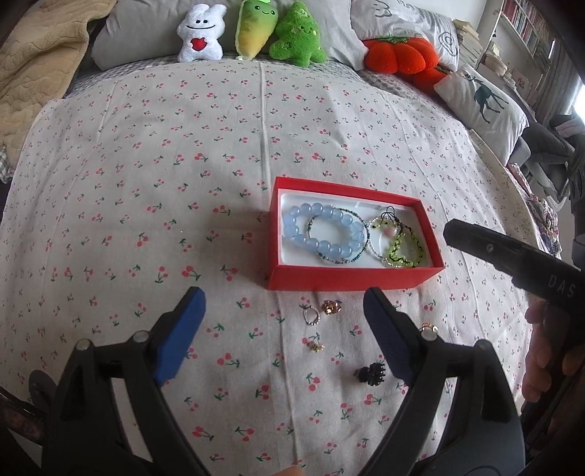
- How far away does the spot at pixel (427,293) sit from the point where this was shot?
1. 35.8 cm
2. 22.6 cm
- 2. 22.6 cm
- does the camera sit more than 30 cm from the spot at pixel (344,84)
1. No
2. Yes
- 2. Yes
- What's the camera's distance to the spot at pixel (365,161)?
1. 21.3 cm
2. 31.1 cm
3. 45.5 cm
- 2. 31.1 cm
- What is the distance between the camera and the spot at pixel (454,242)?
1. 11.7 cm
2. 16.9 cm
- 1. 11.7 cm
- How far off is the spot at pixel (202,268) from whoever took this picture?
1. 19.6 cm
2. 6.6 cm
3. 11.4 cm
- 1. 19.6 cm
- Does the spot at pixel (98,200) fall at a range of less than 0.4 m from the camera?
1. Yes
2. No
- 1. Yes
